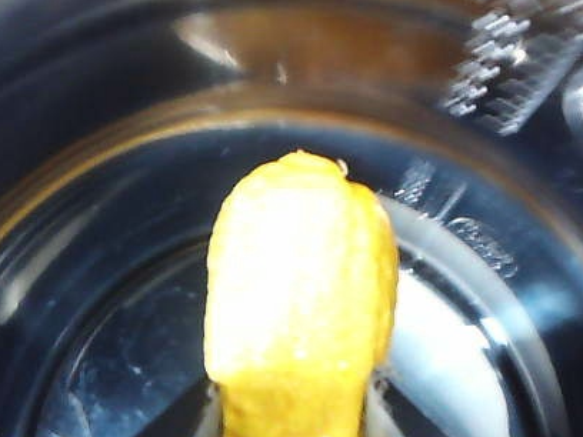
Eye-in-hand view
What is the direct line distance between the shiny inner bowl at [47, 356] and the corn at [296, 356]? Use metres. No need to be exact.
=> 0.07
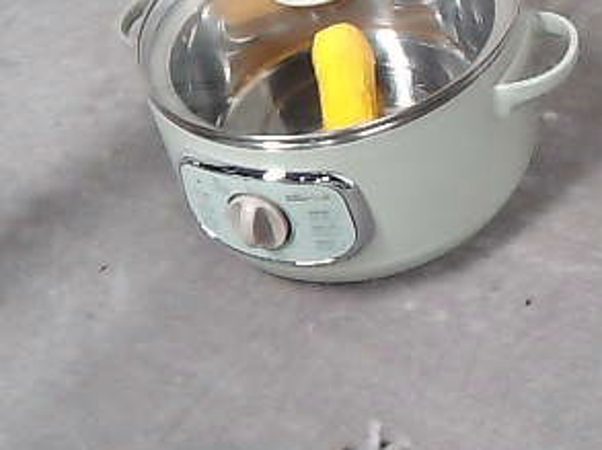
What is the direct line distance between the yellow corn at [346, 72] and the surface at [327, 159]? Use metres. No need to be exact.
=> 0.12
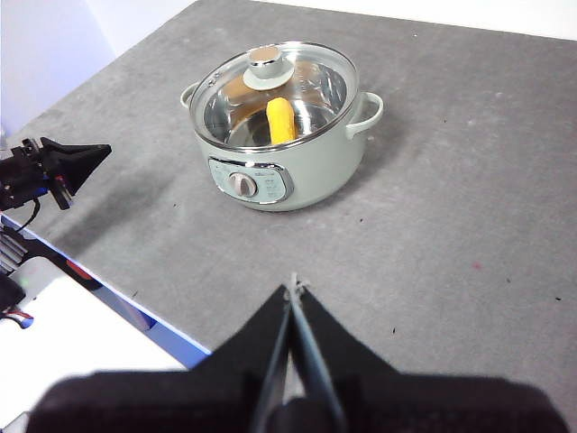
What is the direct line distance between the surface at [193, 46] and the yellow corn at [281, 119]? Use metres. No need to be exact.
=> 0.49
